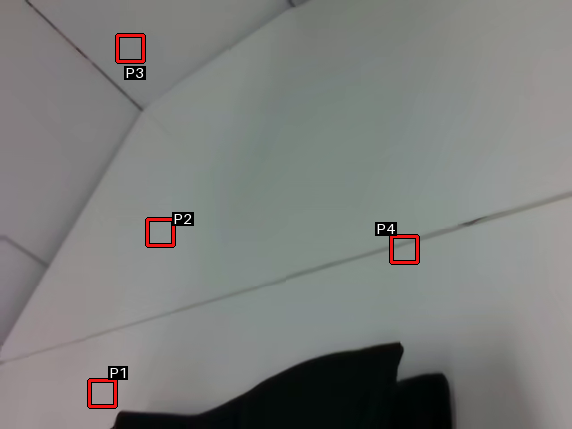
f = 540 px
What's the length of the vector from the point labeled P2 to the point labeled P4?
approximately 37.8 centimetres

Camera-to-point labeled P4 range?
approximately 37.7 centimetres

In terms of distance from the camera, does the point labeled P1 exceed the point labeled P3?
no

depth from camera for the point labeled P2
approximately 66.9 centimetres

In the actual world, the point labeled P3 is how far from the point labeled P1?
approximately 68.4 centimetres

